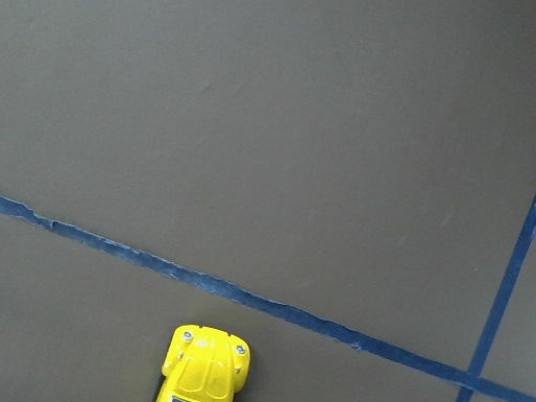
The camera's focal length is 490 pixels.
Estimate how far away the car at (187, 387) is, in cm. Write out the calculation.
Real size ≈ 3.9 cm
Endpoints: (164, 380), (232, 400)
Size in pixels = √((232 - 164)² + (400 - 380)²) = 71 px
Distance = focal length × real size / size in pixels = 490 × 3.9 / 71 = 26.9 cm
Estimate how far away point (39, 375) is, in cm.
27.5
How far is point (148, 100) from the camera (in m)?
0.282
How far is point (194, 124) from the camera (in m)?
0.287
